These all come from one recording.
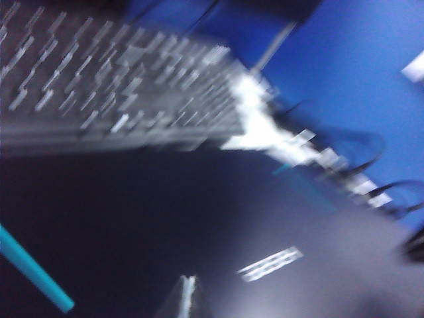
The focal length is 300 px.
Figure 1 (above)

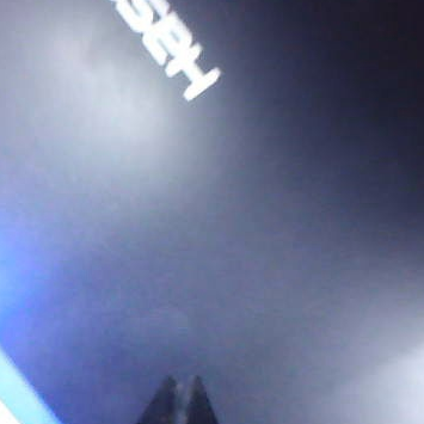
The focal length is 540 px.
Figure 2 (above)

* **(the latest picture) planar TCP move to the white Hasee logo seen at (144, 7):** Left by 27 millimeters, up by 28 millimeters.
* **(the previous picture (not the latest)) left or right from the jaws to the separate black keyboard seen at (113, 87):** Left.
